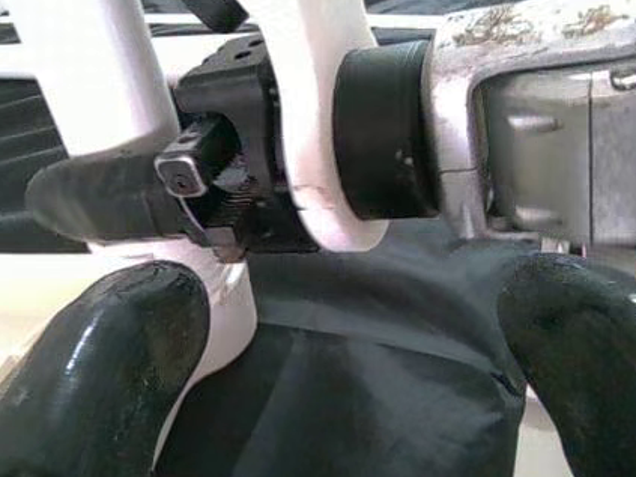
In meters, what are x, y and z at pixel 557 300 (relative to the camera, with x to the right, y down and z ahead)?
(0.033, 0.009, 0.085)

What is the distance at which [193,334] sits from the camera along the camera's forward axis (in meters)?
0.10

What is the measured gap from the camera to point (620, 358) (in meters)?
0.07

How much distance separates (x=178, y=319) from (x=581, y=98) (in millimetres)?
85

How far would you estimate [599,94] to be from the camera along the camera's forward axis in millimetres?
116

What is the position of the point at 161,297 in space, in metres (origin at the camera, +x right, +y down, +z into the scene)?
(-0.022, 0.008, 0.087)

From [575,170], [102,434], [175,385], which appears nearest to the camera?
[102,434]

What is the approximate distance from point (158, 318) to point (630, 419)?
0.06 metres

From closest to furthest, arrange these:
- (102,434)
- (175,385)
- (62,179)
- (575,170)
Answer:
(102,434) < (175,385) < (575,170) < (62,179)

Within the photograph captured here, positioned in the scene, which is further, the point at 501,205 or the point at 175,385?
the point at 501,205

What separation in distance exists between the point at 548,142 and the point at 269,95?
5.9 centimetres

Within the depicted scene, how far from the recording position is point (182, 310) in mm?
92

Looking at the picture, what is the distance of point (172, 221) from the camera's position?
0.15 m

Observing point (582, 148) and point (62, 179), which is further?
point (62, 179)

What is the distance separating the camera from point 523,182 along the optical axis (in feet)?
0.43

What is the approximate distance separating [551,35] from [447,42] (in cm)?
2.0

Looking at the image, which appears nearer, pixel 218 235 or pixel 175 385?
pixel 175 385

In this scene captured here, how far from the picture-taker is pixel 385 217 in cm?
14.3

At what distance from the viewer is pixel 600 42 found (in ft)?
0.38

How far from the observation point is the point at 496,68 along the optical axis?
122 mm

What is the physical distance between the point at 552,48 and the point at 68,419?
10.6 centimetres

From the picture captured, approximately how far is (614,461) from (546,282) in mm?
26

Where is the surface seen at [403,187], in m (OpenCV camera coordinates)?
(0.018, -0.011, 0.133)
